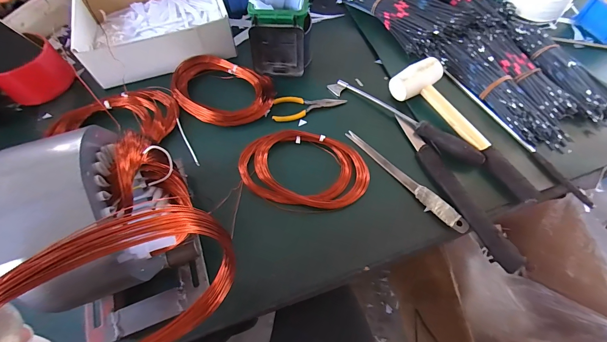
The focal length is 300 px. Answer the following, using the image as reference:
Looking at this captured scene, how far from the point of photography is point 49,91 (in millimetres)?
557

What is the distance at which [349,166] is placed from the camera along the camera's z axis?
0.442 m

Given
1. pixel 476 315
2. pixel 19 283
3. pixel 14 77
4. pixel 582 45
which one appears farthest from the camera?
pixel 476 315

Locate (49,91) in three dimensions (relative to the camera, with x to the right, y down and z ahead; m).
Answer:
(-0.470, -0.147, 0.554)

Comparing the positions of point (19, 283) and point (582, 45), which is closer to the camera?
point (19, 283)

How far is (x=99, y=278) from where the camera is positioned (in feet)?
0.857

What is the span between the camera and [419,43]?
544mm

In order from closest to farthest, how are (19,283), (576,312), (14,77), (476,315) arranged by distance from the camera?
1. (19,283)
2. (14,77)
3. (576,312)
4. (476,315)

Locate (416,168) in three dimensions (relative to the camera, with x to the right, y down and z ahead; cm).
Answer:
(17.2, -0.4, 45.3)

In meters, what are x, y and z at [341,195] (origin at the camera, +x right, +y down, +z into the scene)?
(0.054, 0.034, 0.430)

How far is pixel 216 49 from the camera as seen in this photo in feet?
1.727

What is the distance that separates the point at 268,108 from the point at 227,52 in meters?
0.146

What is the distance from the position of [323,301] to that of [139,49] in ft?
1.798

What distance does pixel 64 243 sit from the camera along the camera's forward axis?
0.540 ft

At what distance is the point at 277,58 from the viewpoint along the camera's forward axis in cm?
49.1

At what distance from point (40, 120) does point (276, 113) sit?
15.71 inches

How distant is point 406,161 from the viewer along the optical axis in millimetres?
459

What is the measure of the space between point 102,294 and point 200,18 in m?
0.484

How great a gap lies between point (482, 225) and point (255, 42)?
16.61 inches

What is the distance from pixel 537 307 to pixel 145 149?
938mm

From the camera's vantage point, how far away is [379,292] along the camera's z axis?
1093mm

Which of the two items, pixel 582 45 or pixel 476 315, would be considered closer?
pixel 582 45

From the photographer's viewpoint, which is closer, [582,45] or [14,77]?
[14,77]
